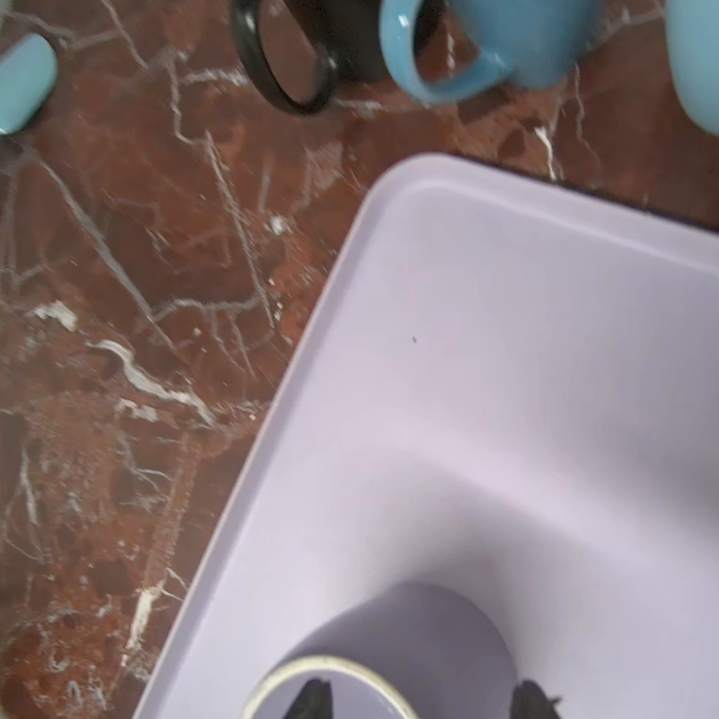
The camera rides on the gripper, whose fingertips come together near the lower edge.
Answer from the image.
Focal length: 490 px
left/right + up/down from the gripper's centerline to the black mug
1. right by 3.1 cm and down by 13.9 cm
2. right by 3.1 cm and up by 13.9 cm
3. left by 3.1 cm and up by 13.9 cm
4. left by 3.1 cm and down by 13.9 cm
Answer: 3.
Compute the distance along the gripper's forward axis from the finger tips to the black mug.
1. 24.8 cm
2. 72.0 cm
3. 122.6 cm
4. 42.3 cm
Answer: 1.
